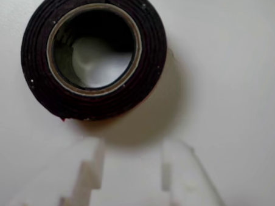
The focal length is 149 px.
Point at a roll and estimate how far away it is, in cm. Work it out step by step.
Position in the image: (43, 87)
Edges: (21, 49), (166, 49)
Span in the image = 166 - 21 = 145 px
Physical span ~ 13.8 cm
Depth = focal length * physical span / span in the image = 149 * 13.8 / 145 = 14.2 cm
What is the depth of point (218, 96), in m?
0.171
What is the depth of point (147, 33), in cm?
13.9
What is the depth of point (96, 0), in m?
0.139
